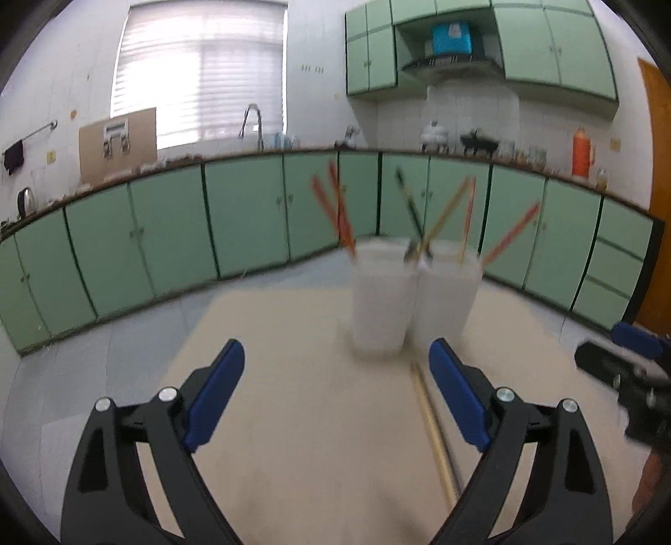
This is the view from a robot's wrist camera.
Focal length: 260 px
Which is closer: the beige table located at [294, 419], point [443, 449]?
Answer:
Point [443, 449]
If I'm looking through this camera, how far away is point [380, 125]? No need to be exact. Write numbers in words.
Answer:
Ninety-seven inches
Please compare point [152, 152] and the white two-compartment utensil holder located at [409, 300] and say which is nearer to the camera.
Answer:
The white two-compartment utensil holder located at [409, 300]
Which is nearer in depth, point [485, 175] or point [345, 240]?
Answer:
Point [345, 240]
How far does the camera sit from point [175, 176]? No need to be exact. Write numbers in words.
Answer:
Forty-four inches
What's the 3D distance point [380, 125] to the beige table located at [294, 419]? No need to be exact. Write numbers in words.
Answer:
One hundred fourteen inches
